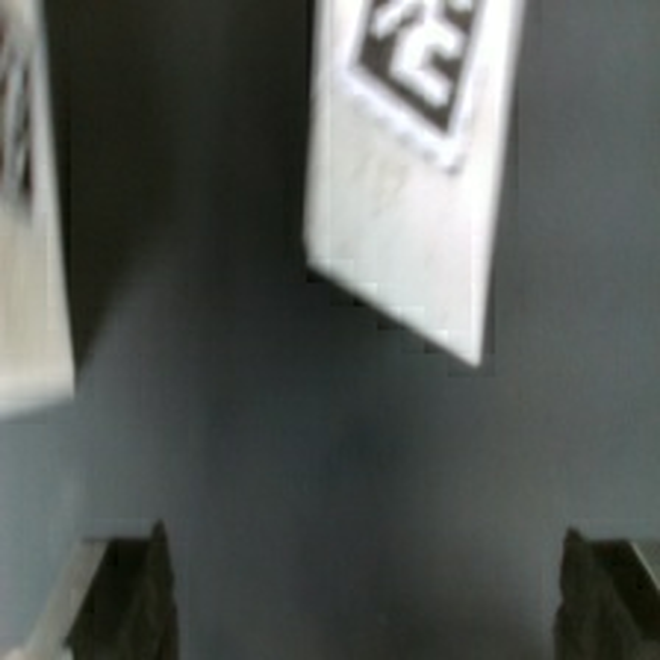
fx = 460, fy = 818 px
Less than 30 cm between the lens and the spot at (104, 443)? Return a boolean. True
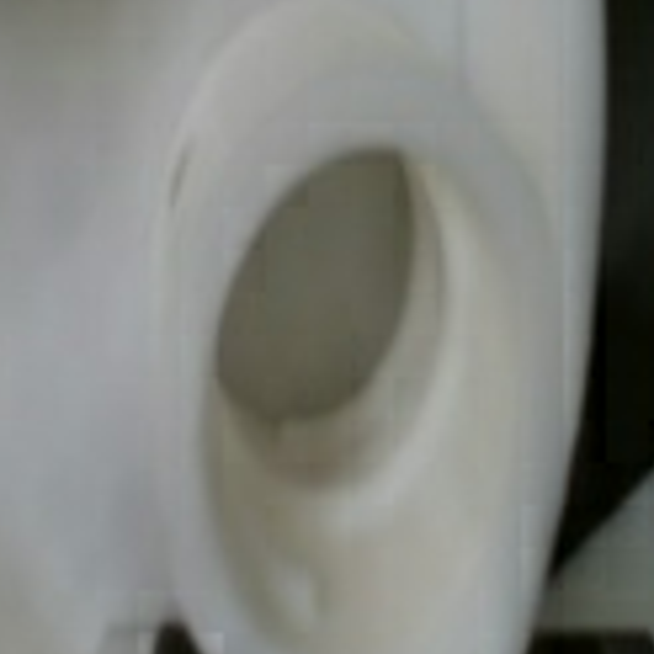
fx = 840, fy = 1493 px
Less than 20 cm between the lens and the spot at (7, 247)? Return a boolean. True
